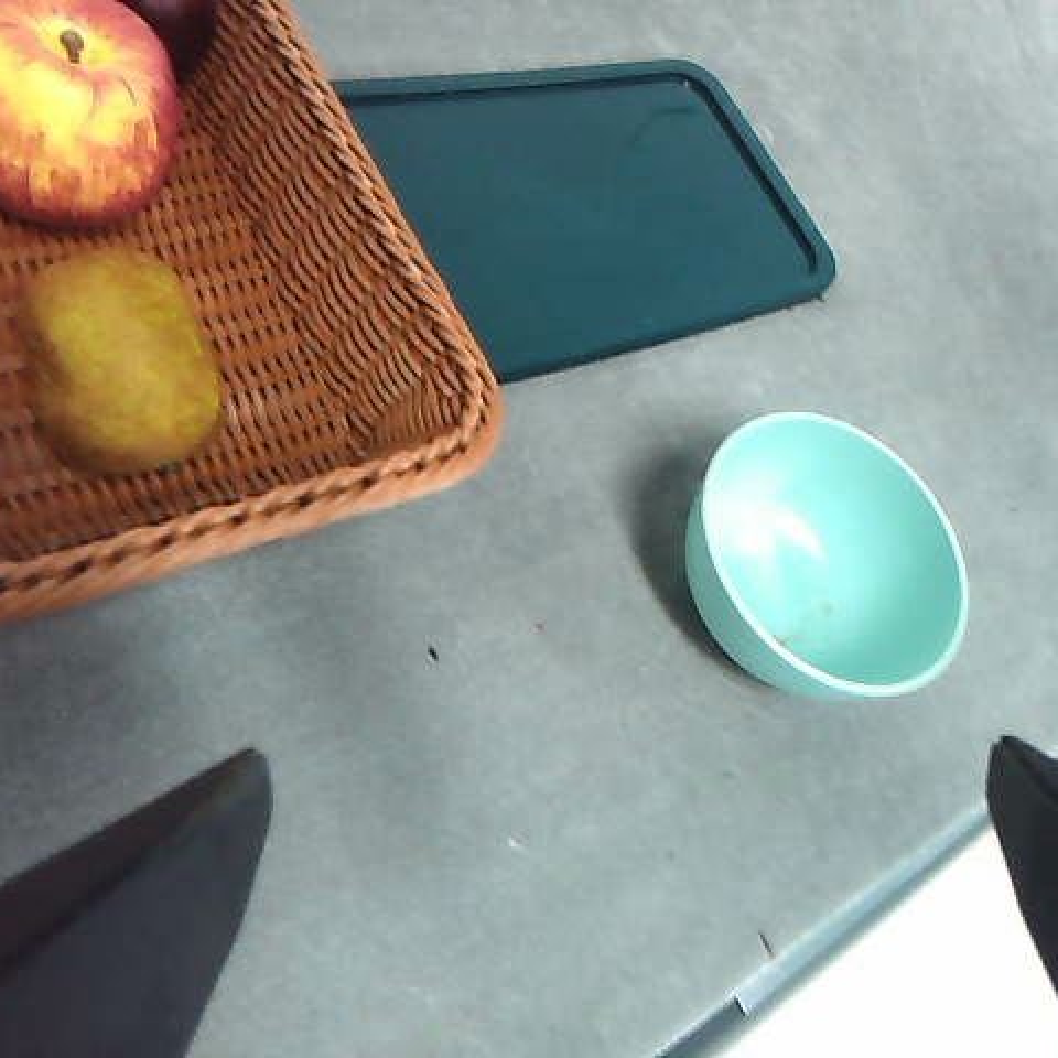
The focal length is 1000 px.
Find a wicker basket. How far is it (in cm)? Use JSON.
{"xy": [331, 331], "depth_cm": 37.8}
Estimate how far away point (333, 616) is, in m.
0.352
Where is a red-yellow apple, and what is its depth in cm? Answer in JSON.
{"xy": [62, 104], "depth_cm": 31.3}
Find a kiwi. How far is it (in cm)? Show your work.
Location: (122, 360)
Endpoints: (91, 252), (146, 470)
Size in pixels = √((146 - 91)² + (470 - 252)²) = 225 px
True size ≈ 6.8 cm
Depth = focal length · true size / size in pixels = 1000 · 6.8 / 225 = 30.2 cm
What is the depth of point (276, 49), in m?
0.378
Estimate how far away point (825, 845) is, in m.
0.393
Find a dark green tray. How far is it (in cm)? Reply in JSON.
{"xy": [574, 210], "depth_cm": 48.9}
